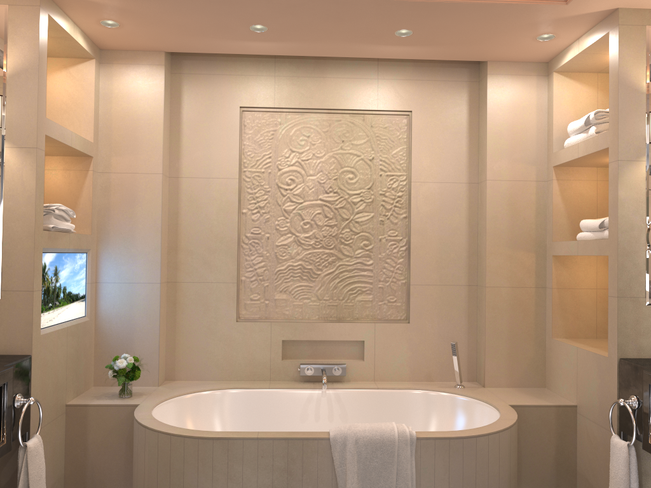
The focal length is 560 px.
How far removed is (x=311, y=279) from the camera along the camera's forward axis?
350cm

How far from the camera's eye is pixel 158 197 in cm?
329

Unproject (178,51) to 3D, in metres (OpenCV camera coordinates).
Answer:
(-0.86, -1.13, 3.30)

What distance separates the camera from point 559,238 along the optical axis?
3.32 meters

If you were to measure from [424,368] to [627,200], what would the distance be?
5.00 ft

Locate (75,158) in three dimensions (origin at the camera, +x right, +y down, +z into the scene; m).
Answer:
(-1.42, -0.49, 3.20)

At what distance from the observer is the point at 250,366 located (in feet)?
11.3

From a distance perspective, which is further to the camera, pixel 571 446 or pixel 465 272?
pixel 465 272

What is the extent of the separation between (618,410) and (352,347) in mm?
1500

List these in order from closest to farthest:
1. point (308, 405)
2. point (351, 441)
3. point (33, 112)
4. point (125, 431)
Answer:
1. point (351, 441)
2. point (33, 112)
3. point (125, 431)
4. point (308, 405)

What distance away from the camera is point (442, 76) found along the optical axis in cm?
353

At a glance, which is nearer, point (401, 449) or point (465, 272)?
point (401, 449)

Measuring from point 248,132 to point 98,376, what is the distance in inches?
66.8

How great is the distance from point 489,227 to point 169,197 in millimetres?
1947

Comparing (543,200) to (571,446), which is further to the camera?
(543,200)

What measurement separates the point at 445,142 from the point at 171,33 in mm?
1723

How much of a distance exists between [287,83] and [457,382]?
2.09 m

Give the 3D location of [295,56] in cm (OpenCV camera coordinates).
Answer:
(-18, -116, 349)

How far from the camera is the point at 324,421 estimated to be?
10.6ft

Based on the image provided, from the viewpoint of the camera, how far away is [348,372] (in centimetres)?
347

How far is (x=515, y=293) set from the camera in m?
3.38

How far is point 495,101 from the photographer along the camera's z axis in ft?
11.1

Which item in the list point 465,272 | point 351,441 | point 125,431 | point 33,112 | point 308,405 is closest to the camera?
point 351,441
